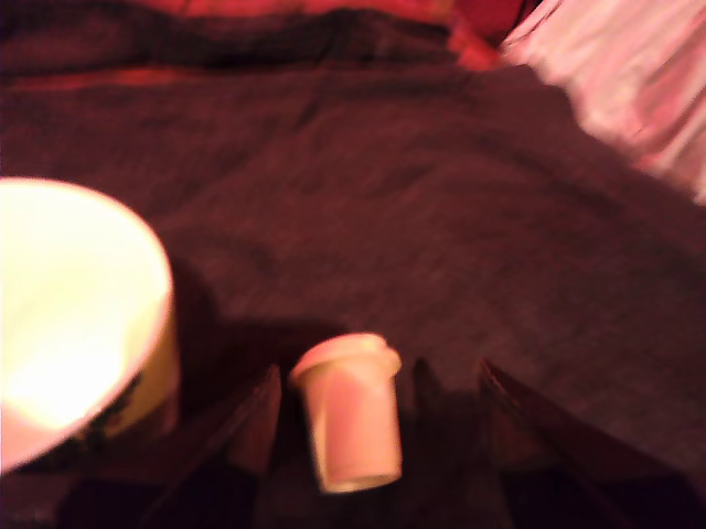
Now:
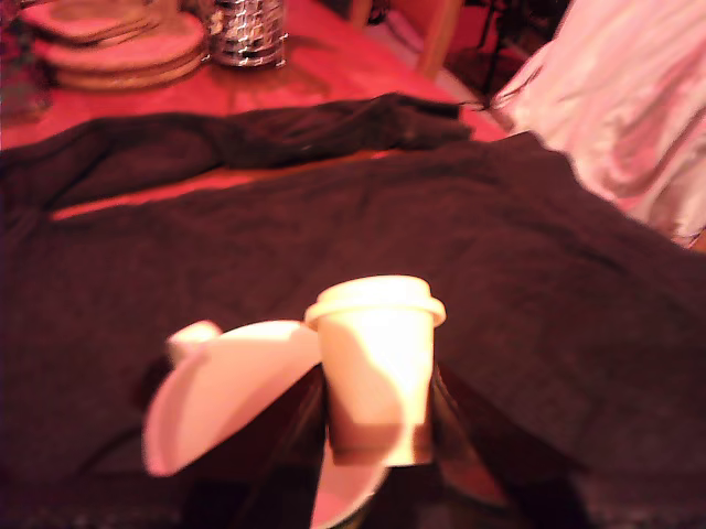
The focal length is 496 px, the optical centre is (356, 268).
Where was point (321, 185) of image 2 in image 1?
[261, 92]
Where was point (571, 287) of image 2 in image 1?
[545, 230]
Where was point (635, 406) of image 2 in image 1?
[603, 379]
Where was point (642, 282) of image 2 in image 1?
[638, 233]
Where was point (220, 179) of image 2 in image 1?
[141, 75]
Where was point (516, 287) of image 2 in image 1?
[475, 223]
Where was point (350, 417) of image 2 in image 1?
moved
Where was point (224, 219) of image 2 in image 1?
[127, 114]
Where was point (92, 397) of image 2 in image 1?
out of view
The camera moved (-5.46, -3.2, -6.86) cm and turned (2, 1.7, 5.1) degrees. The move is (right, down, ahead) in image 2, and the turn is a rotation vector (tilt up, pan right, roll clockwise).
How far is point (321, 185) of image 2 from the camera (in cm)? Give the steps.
Same point in image 1: (261, 92)
Lens distortion: small
Corrected for the turn = (261, 92) rotated by (-2, -1.7, -5.1) degrees = (232, 120)
Parallax in x = 232 - 321 = -89 px
Pixels from centre = 232 - 356 = -124 px
Depth = (focal length * move right - pixels from centre * move ahead) / parallax = (496 * (-5.46) - (-124) * (-6.86)) / (-89) = (-2708.16 - 850.64) / (-89) = -3558.8 / (-89) = 40.0 cm
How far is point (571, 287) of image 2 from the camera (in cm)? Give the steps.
Same point in image 1: (545, 230)
Lens distortion: small
Corrected for the turn = (545, 230) rotated by (-2, -1.7, -5.1) degrees = (525, 232)
Parallax in y = 232 - 287 = -55 px
Pixels from centre = 232 - 268 = -36 px
Depth = (focal length * move down - pixels from centre * move ahead) / parallax = (496 * (-3.2) - (-36) * (-6.86)) / (-55) = (-1587.2 - 246.96) / (-55) = -1834.16 / (-55) = 33.3 cm
